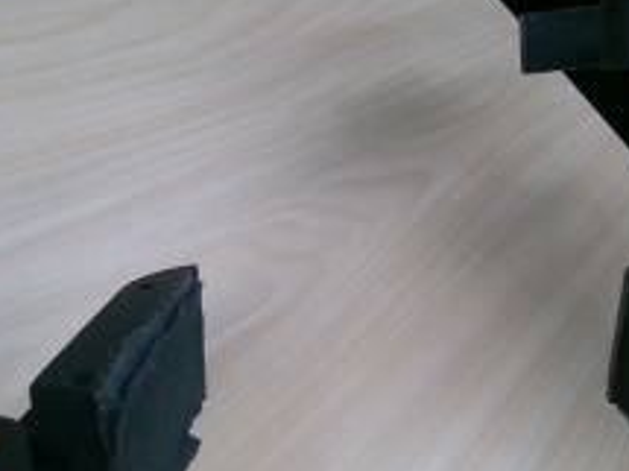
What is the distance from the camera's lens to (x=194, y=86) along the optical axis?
282 mm

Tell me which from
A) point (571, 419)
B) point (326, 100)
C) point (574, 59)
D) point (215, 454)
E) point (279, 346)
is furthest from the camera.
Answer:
point (326, 100)

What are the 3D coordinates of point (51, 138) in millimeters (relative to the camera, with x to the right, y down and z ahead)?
(-94, -34, 236)

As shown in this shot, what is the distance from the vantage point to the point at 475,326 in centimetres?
28.7

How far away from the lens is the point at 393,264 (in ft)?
0.93

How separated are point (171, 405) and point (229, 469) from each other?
0.418 feet

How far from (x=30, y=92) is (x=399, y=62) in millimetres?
203

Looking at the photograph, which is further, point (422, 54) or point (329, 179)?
point (422, 54)

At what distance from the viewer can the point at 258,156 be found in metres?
0.28

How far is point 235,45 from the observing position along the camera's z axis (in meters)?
0.31

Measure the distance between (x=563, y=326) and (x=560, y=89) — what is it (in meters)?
0.21

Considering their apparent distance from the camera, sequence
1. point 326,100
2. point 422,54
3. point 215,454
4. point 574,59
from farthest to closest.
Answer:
1. point 422,54
2. point 326,100
3. point 574,59
4. point 215,454

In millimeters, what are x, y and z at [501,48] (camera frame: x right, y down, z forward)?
(130, -129, 437)

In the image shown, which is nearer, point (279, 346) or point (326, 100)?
point (279, 346)

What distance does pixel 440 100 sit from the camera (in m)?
0.37

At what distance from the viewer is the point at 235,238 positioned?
9.86 inches

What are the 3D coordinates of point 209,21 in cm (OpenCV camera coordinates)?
(-4.9, -10.0, 30.8)

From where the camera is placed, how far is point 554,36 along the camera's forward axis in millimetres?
254

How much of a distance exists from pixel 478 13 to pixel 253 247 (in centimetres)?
28.8

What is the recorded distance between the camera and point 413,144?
0.34m

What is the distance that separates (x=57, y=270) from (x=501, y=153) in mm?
259

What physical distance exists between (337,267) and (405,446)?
0.253 ft
